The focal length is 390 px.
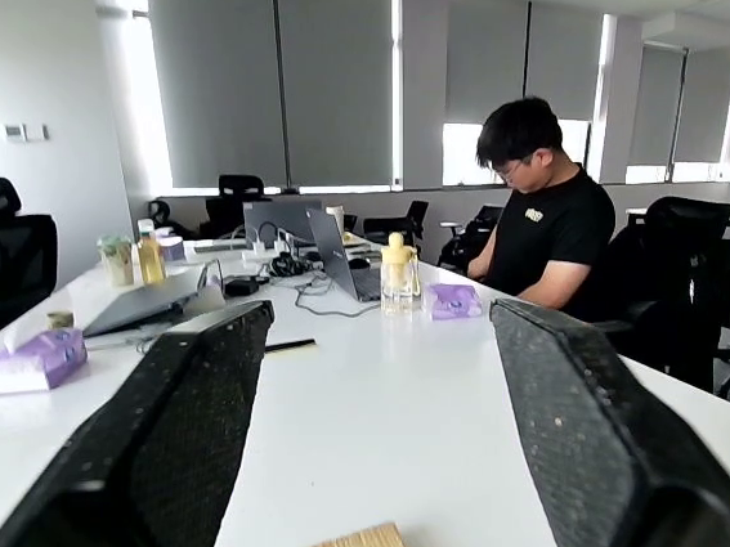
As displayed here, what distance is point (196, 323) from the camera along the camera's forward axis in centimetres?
7.8

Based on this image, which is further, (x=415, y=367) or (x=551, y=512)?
(x=415, y=367)

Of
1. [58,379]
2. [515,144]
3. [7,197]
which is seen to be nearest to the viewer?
[58,379]

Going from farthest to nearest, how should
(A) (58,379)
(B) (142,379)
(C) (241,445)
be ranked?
1. (A) (58,379)
2. (C) (241,445)
3. (B) (142,379)

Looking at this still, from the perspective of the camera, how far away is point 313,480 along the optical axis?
15.78 inches

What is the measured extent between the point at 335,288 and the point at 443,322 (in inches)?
14.65

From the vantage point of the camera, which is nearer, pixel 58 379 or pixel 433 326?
pixel 58 379

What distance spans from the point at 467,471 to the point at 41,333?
0.674m

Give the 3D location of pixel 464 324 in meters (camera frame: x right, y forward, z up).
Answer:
(0.209, 0.816, -0.109)

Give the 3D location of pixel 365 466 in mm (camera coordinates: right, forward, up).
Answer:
(0, 419, -210)

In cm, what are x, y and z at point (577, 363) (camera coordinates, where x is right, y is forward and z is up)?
(3.4, 6.2, -1.4)

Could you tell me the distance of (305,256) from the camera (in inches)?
54.80

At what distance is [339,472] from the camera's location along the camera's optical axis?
0.411 m

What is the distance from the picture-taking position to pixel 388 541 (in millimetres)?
303

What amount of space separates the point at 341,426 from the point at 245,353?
439 mm

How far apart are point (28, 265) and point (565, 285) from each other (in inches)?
70.82

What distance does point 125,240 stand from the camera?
116.9cm

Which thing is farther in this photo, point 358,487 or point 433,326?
point 433,326

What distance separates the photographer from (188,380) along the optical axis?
6.3 cm

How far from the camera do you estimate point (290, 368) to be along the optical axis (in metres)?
0.641

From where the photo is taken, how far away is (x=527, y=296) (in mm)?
1110

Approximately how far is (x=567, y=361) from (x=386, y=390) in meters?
0.531

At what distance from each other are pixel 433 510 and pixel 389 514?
42mm
